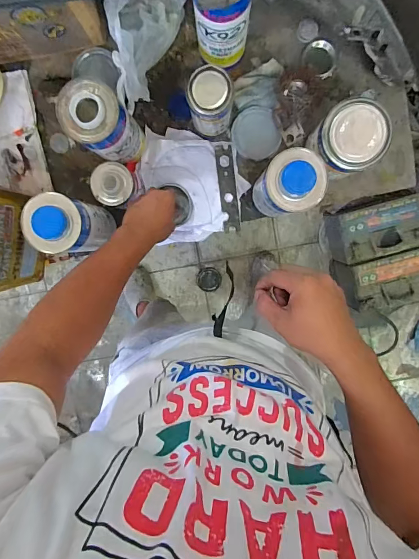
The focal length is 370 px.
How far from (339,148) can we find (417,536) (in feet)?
1.620

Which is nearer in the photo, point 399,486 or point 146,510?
point 146,510

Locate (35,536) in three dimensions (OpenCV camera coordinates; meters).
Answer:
(-0.097, 0.143, 0.204)

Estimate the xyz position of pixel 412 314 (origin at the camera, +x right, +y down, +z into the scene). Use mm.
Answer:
(817, 139, 1471)

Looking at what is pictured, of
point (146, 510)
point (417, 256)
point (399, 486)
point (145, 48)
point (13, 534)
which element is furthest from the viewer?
point (417, 256)

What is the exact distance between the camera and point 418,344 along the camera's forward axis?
58.59 inches

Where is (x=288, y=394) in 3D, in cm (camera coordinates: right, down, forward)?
(8.4, 12.1, 38.7)

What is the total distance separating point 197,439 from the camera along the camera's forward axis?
0.968 feet

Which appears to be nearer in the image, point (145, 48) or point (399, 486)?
point (399, 486)

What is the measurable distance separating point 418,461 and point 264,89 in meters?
0.598

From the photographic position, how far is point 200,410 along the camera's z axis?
341 mm

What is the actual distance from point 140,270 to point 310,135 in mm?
905

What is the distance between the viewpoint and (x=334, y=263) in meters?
1.404

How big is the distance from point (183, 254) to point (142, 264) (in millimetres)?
161

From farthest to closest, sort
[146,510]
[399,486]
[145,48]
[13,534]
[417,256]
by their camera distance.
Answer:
[417,256], [145,48], [399,486], [146,510], [13,534]

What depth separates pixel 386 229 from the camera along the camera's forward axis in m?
1.187

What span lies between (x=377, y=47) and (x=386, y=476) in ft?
1.964

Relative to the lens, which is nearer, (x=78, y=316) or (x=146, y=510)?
(x=146, y=510)

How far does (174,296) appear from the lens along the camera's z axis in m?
1.457

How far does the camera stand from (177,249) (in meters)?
1.431

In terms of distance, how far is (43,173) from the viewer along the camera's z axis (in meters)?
0.692

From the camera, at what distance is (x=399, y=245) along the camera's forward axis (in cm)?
119.3
